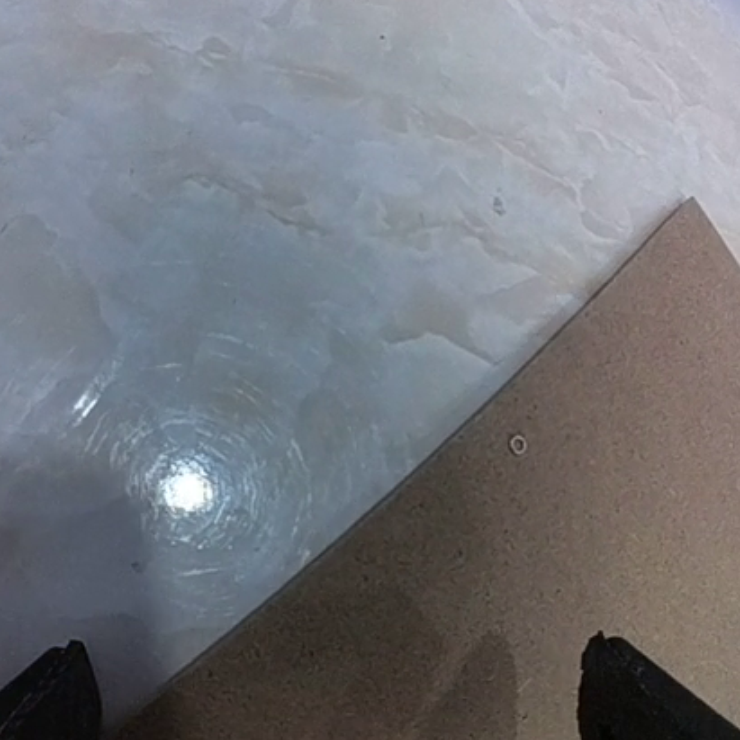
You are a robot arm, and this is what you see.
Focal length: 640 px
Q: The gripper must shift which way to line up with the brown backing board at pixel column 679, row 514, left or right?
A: Right.
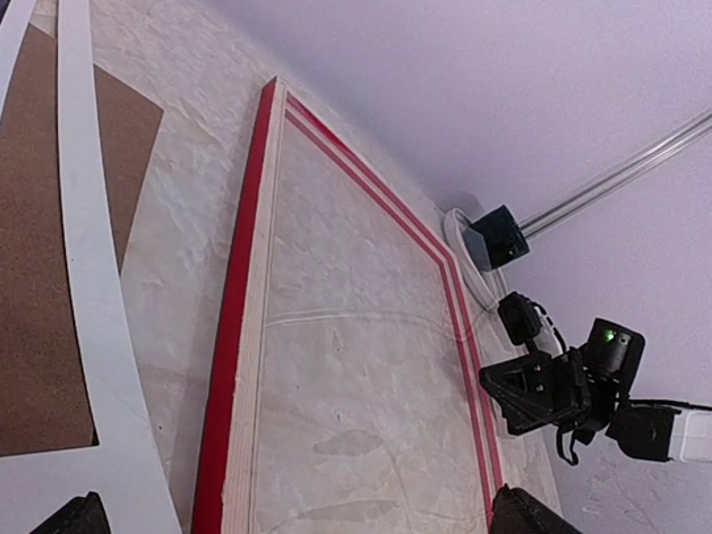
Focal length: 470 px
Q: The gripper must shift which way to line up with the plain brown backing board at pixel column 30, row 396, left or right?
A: Left.
